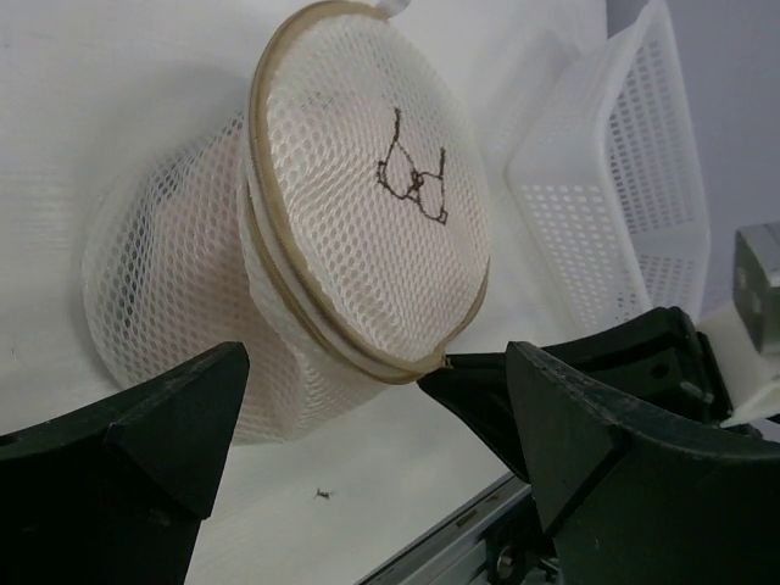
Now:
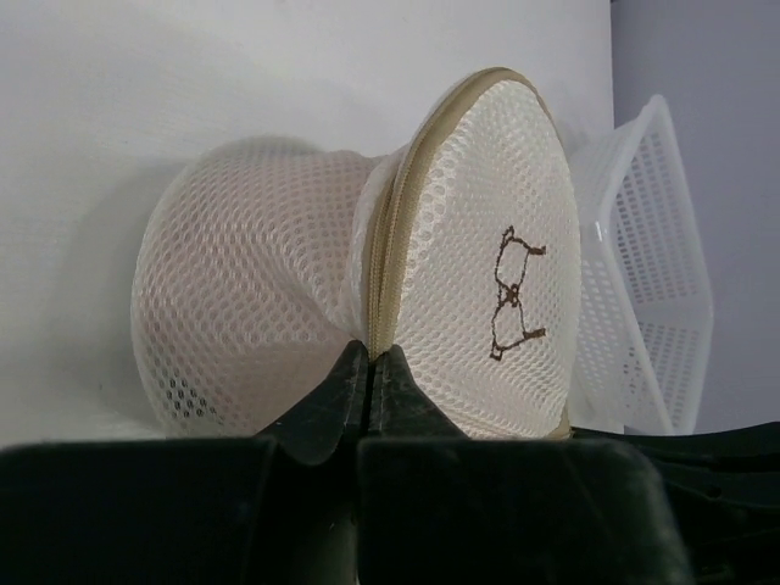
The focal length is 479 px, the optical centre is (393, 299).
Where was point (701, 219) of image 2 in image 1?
[700, 140]
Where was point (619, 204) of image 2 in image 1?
[613, 126]
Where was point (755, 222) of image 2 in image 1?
[758, 140]
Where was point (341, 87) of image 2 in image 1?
out of view
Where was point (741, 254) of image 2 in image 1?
[742, 175]
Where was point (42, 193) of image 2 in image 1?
out of view
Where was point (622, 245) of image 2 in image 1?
[615, 172]
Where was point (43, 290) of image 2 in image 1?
out of view
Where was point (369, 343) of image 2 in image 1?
moved
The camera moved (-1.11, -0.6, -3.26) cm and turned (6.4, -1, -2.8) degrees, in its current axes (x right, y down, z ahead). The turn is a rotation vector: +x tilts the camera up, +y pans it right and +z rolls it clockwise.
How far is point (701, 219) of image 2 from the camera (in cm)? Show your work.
Same point in image 1: (700, 140)
Lens distortion: small
With the camera's turn undone = (700, 140) rotated by (-6.4, 1, 2.8) degrees = (709, 211)
Disparity in x = 709 - 701 = 8 px, too small to triangulate
Depth by eye: about 65.9 cm
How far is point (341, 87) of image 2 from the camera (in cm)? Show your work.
Same point in image 1: out of view, so can't triangulate
Depth by eye: about 32.3 cm
